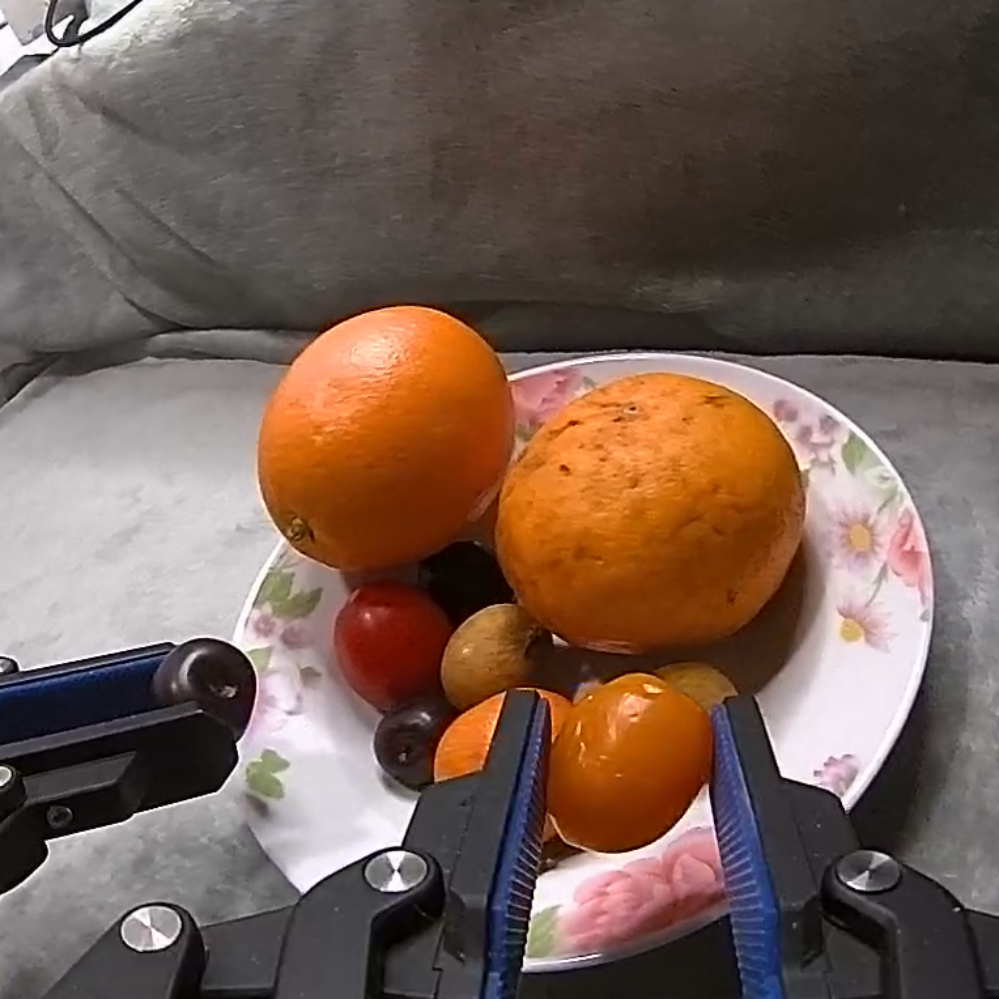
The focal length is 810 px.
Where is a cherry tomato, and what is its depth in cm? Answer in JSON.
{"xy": [392, 629], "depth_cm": 19.3}
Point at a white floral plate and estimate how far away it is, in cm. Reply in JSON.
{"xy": [836, 659], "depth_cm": 17.1}
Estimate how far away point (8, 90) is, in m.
0.317
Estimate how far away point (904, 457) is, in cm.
23.2
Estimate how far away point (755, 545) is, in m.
0.168
